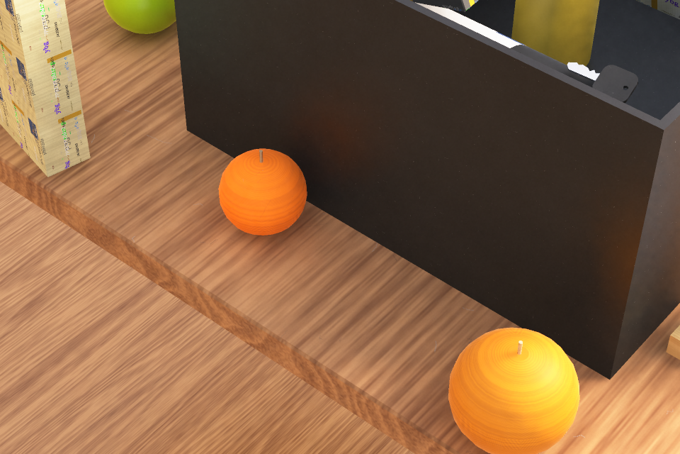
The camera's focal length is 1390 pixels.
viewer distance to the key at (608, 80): 101 centimetres
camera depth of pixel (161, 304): 190 centimetres
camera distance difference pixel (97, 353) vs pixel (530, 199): 94 centimetres
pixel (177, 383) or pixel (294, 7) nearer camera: Pixel (294, 7)
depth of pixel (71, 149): 108 centimetres
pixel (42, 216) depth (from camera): 202 centimetres
